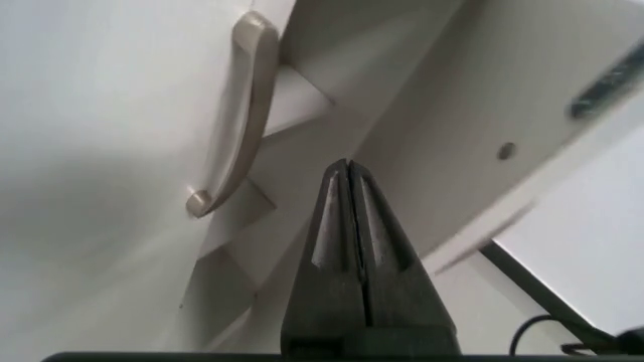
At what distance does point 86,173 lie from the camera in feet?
0.371

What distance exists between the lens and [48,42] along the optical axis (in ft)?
0.274

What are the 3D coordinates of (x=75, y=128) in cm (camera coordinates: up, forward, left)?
(1.8, 10.0, 7.5)

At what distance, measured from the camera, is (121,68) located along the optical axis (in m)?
0.098

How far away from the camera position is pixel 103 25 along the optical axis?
3.44 inches

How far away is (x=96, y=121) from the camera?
103mm

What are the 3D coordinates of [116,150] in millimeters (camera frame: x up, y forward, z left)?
(13, 116, 72)

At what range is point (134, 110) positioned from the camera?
111mm

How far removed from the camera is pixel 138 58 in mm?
100

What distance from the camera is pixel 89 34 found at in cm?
8.6

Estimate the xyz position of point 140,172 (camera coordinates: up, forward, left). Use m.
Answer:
(0.005, 0.131, 0.072)

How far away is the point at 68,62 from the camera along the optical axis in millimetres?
88
